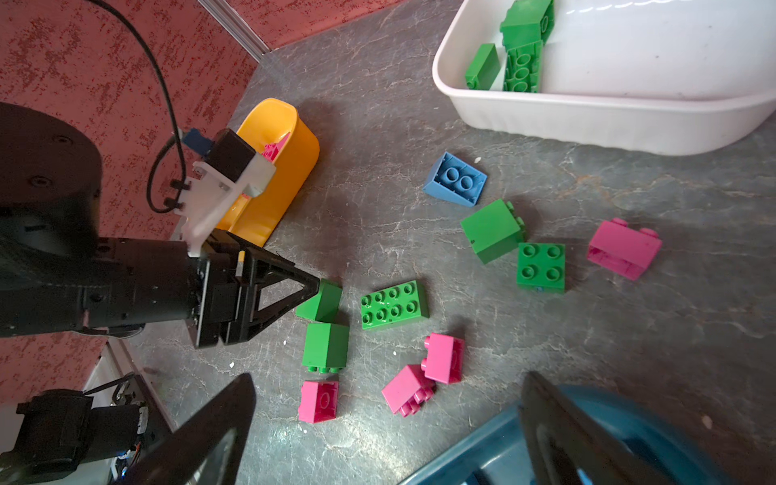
Q1. So if the arm pushes the gripper 200 mm forward, do the fingertips end up past the small green square brick at (494,231) or not?
A1. yes

Q2. Left or right: which way does the small green square brick at (494,231) travel to reach the pink brick at (623,249) in this shot?
A2. right

